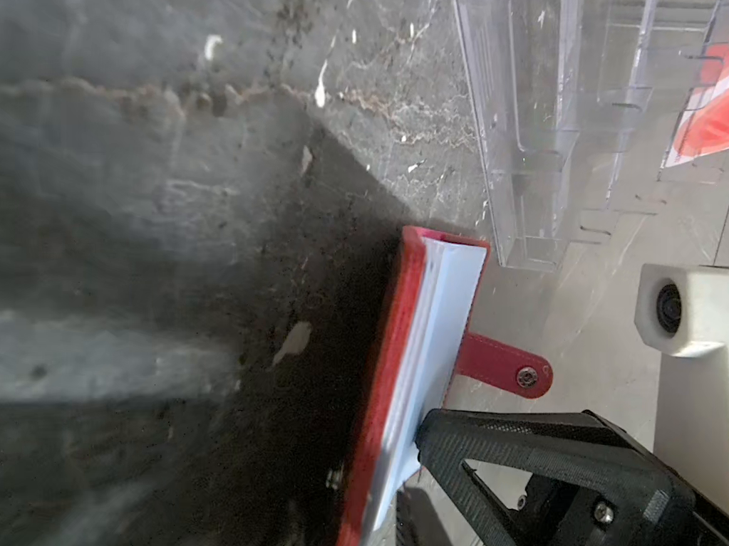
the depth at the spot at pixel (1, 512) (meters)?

About 0.060 meters from the camera.

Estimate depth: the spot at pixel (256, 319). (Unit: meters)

0.095 meters.

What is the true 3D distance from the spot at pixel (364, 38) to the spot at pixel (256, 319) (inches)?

~2.4 inches

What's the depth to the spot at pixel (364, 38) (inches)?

About 4.0 inches.

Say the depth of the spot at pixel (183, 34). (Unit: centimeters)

Maybe 6.4 centimeters.

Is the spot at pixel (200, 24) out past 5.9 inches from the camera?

no

